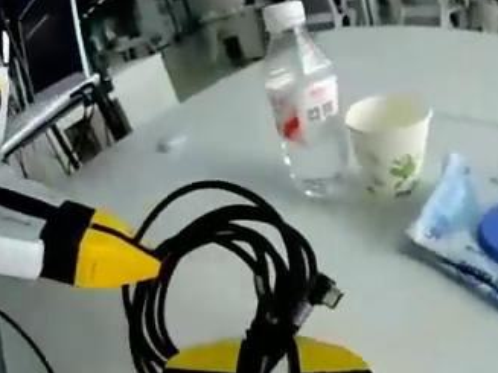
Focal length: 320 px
Determine whether the bottle is narrower than 8 cm.
yes
what depth is the bottle at
Round it.
Its depth is about 24 cm.
From where this photo was taken, how far away is the cup? Round it.
It's roughly 23 cm from the lens.
Next, the distance between the cup @ (384, 160) and the bottle @ (303, 82). Round it.
It's about 9 cm.
